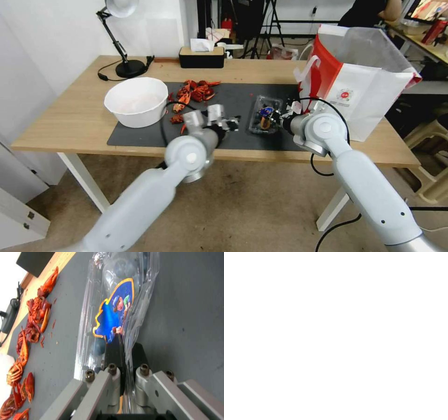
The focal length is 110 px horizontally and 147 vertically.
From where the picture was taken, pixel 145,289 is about 4.8 in away.
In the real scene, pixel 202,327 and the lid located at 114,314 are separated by 3.5 in, point to point.
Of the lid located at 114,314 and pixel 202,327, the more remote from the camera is the lid located at 114,314.
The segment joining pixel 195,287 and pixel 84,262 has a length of 9.3 in.
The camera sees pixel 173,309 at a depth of 4.7 in.
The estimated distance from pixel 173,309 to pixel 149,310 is 1.1 in.
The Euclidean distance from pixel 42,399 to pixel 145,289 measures 9.9 in.
